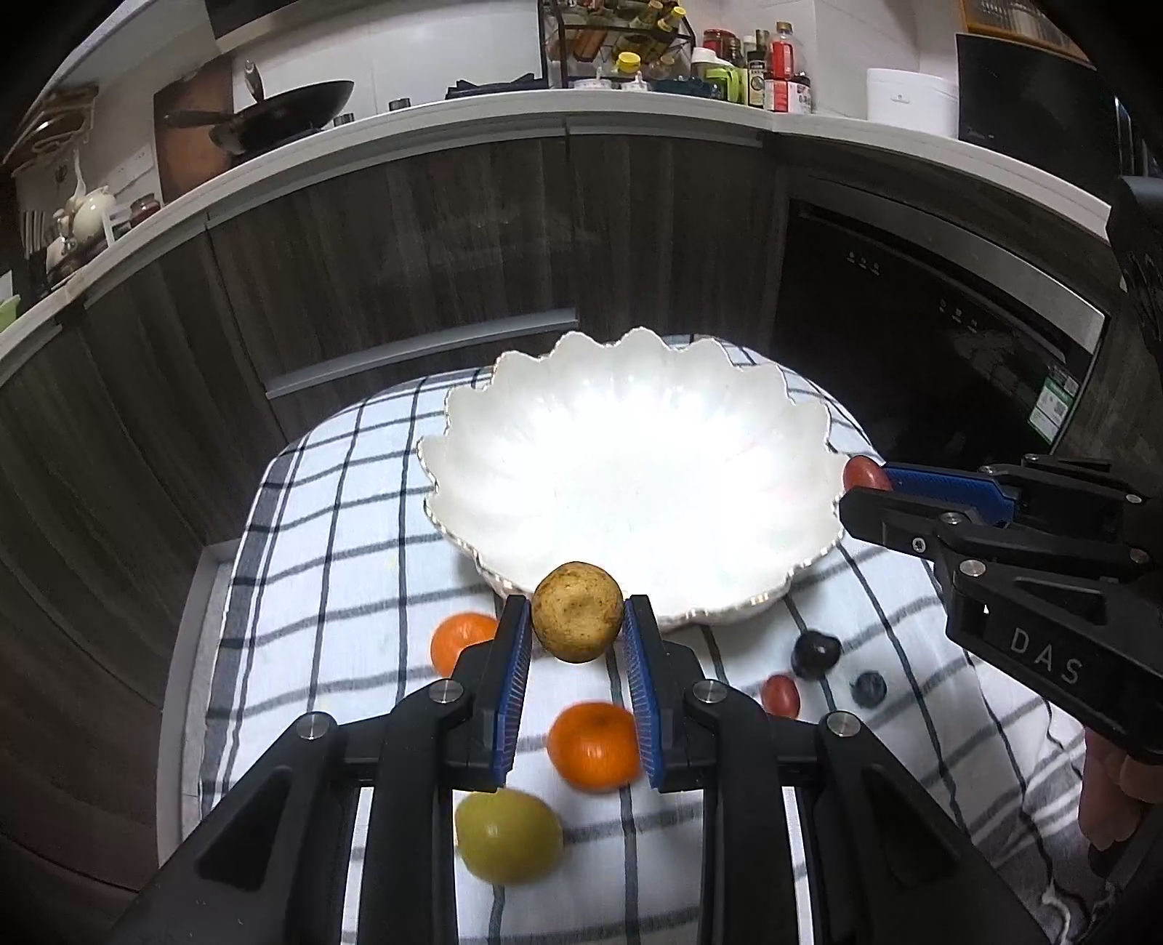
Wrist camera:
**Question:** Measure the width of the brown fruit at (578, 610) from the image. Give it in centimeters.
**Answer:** 2.5

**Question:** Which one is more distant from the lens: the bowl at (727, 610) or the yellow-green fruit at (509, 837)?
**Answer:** bowl

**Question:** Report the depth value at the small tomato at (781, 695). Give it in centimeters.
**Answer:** 19.7

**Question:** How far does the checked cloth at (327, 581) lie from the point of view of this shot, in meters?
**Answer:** 0.278

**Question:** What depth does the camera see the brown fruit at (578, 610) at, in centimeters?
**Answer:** 11.0

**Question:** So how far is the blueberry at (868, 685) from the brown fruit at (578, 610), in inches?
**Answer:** 7.7

